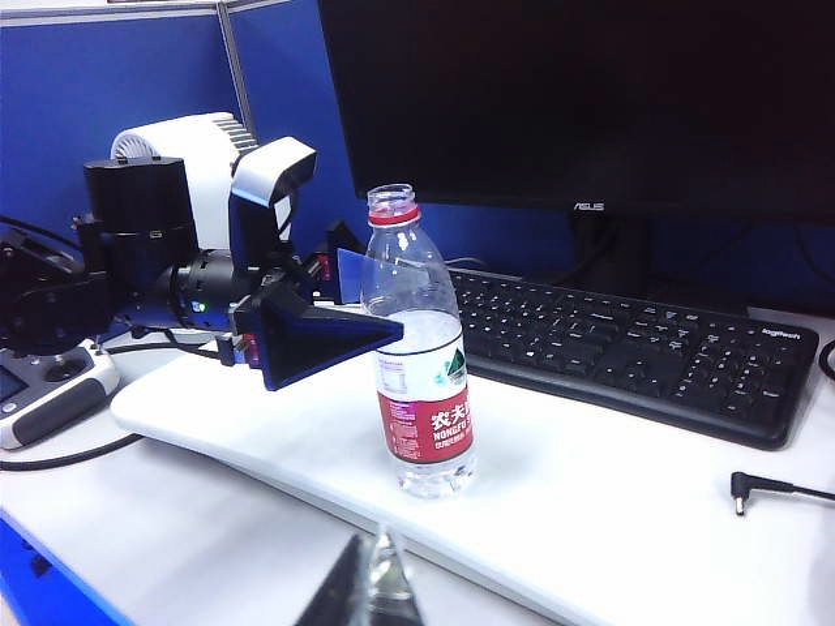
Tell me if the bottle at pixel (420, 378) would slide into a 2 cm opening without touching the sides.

nope

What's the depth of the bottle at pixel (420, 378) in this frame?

37.8 cm

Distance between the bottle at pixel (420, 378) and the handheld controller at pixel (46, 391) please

51.7 cm

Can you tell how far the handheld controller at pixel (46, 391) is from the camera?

67.0 cm

